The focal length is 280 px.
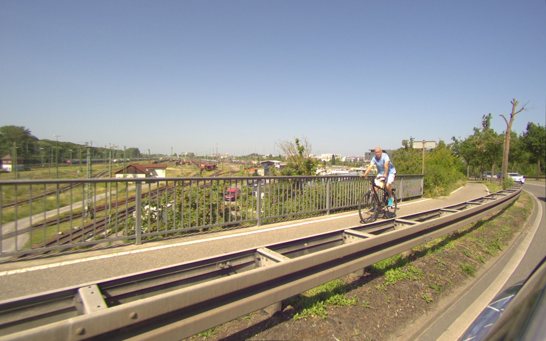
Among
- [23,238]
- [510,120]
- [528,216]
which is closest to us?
[528,216]

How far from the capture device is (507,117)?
1644 cm

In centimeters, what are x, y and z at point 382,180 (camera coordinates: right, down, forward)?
(290, 34, 726)

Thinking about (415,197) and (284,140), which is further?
(284,140)

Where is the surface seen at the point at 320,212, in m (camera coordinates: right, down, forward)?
(1.47, 1.23, 8.04)

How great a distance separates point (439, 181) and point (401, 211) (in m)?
7.68

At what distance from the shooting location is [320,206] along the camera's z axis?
8039 millimetres

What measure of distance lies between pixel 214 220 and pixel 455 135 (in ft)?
163

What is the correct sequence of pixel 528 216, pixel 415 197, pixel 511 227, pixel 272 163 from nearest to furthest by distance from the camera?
pixel 511 227
pixel 528 216
pixel 415 197
pixel 272 163

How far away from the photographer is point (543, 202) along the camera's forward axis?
13.8m

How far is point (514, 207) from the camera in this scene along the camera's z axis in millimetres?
10046

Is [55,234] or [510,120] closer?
[510,120]

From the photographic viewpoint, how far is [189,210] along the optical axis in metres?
6.54

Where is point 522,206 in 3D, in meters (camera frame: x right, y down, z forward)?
(8.96, 1.34, 10.01)

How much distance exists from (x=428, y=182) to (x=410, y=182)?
2558 mm

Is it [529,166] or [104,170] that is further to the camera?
[529,166]

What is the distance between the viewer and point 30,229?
1420 inches

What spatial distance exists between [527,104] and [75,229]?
1837 inches

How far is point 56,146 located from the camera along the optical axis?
171 feet

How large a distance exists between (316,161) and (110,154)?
30762mm

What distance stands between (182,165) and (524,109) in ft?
224

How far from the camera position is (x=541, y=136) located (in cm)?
4866

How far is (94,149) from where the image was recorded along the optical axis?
143 ft
